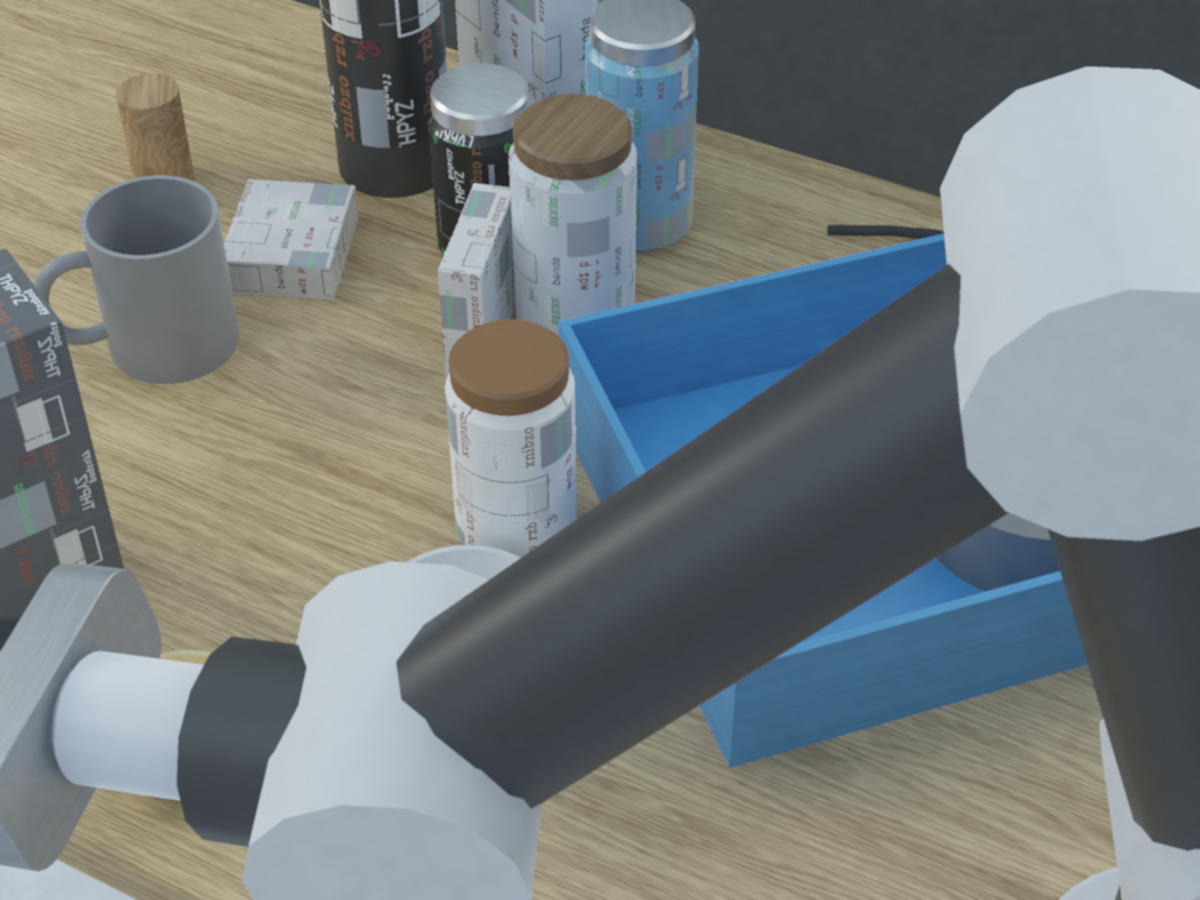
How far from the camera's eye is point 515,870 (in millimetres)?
636

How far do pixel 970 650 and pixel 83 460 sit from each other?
0.44 metres

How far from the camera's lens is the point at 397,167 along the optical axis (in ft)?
4.16

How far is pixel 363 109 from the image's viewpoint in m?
1.24

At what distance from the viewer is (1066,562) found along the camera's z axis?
2.087ft

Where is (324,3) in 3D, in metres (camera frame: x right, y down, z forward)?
(-0.168, -0.272, 1.203)

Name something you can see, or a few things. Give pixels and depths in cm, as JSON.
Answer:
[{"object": "box", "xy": [477, 266], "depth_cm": 110.3}]

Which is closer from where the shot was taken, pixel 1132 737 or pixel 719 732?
pixel 1132 737

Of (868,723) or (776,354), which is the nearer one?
(868,723)

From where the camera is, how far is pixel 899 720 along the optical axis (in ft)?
3.21

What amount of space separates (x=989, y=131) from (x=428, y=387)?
604 mm

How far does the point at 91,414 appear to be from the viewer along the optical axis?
1137 millimetres

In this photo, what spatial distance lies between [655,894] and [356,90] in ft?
1.86

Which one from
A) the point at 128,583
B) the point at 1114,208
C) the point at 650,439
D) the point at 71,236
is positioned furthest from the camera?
the point at 71,236

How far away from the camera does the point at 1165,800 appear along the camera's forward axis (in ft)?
2.29

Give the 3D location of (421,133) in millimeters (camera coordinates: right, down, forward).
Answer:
(-114, -202, 1257)

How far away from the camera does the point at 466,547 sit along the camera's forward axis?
102.6 centimetres

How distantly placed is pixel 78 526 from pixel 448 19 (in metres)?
0.87
